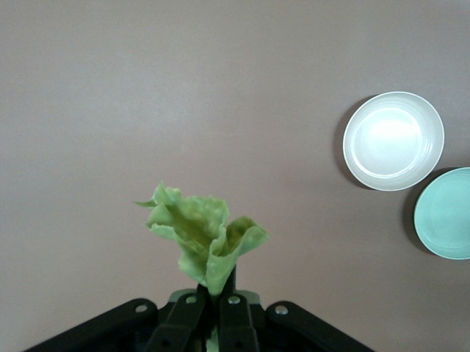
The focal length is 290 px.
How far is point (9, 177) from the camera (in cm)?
63.8
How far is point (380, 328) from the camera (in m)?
0.659
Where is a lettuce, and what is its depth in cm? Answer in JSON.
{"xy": [202, 238], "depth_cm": 14.1}
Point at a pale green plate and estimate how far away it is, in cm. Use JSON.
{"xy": [446, 213], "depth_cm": 59.7}
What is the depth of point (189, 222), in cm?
14.2
